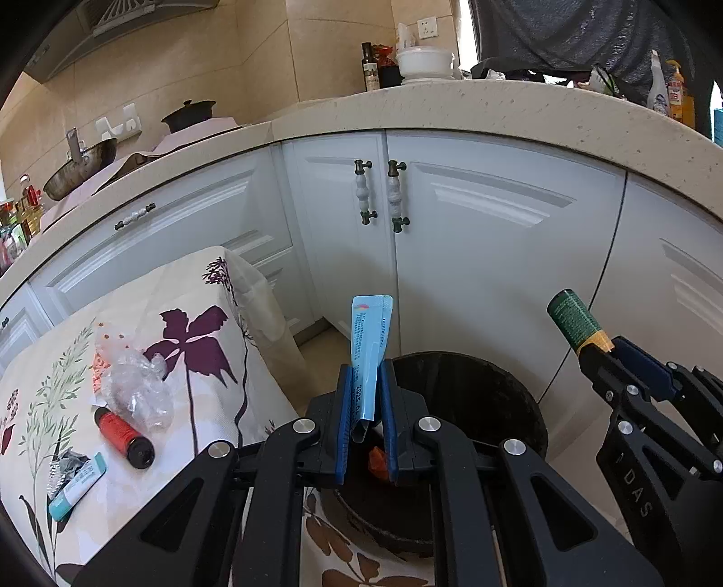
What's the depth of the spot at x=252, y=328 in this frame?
Somewhere near 17.8 inches.
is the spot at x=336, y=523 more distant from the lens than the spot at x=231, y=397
yes
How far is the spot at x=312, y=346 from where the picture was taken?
The depth is 39.7 inches.
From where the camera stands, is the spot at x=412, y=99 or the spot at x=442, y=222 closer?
The spot at x=412, y=99 sits closer.
